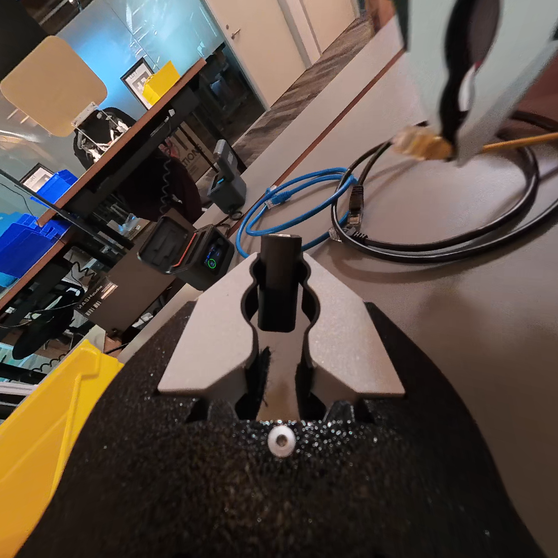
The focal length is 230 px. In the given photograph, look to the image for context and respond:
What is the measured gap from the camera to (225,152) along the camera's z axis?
0.38m

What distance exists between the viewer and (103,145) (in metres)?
1.52

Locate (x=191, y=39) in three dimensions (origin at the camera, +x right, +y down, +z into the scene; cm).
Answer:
(-107.5, -295.1, 288.3)

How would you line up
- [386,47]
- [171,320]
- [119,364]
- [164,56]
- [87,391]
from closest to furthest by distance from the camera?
[171,320] < [87,391] < [119,364] < [386,47] < [164,56]

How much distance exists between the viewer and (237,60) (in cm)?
314.9

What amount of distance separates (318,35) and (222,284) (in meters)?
5.11

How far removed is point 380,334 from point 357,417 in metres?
0.03

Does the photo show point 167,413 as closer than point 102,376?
Yes

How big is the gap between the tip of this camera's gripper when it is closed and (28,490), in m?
0.27

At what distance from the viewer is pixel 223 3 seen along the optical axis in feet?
9.47

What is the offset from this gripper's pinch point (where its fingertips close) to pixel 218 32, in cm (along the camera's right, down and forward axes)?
(-77.5, -313.7, 284.1)

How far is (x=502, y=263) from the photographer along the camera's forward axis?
144 millimetres

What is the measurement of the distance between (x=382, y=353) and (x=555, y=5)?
0.13 metres

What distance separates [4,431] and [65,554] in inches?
8.06

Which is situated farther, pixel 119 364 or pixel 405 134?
pixel 119 364

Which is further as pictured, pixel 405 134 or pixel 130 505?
pixel 405 134

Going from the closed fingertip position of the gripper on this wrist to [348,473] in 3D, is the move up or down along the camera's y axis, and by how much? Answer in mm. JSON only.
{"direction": "down", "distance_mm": 53}

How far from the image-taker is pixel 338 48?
333.6 centimetres

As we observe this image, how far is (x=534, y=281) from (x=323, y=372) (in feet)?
0.48

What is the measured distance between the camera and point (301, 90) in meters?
3.18

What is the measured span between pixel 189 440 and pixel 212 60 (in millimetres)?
4303

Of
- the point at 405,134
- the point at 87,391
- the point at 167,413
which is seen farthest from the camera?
the point at 87,391

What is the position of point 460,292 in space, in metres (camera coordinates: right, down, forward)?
(0.114, 0.009, 0.147)

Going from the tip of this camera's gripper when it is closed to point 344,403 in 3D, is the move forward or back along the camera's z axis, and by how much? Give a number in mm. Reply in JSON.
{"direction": "back", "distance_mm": 92}

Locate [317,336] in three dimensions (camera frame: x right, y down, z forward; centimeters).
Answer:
(1.3, 2.0, 7.9)

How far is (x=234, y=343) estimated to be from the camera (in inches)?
3.02

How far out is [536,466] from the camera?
0.10 metres
